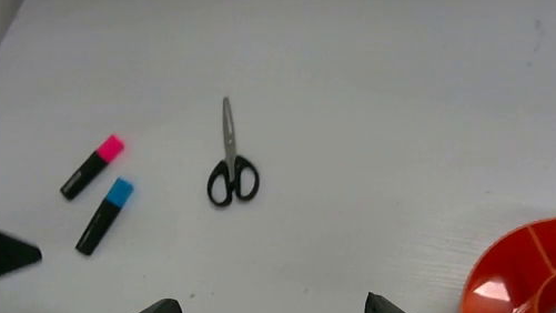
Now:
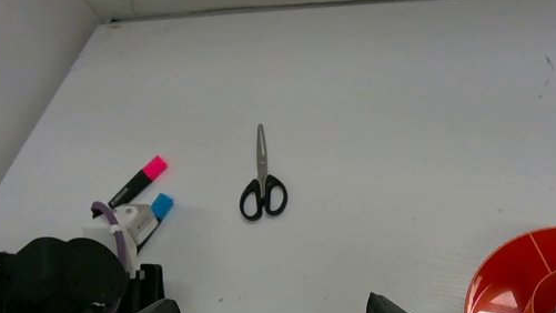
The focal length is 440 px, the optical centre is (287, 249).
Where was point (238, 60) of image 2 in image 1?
[197, 23]
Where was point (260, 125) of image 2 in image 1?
[225, 99]
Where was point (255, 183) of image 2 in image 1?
[223, 165]
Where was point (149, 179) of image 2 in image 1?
[104, 161]
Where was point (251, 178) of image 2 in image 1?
[218, 159]
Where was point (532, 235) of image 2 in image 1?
[531, 228]
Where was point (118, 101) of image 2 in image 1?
[64, 71]
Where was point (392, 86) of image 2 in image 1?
[369, 53]
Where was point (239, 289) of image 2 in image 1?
[211, 283]
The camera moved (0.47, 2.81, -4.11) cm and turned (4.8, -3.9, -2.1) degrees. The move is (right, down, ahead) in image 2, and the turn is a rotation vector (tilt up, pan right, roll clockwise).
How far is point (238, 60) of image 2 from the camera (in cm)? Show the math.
Match in image 1: (197, 23)
Lens distortion: small
With the camera's turn undone = (197, 23) rotated by (-4.8, 3.9, 2.1) degrees = (238, 67)
Shift in y = 67 - 60 = 7 px, too small to triangulate
Depth: about 70.1 cm
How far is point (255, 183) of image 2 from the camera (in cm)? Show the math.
Match in image 1: (223, 165)
Lens distortion: small
With the camera's turn undone = (223, 165) rotated by (-4.8, 3.9, 2.1) degrees = (256, 201)
Shift in y = 201 - 183 = 18 px
Pixels from centre = 201 - 249 = -48 px
Depth = (focal length * move down - pixels from centre * move ahead) / shift = (440 * 2.81 - (-48) * (-4.11)) / 18 = (1236.4 - 197.28) / 18 = 1039.12 / 18 = 57.7 cm
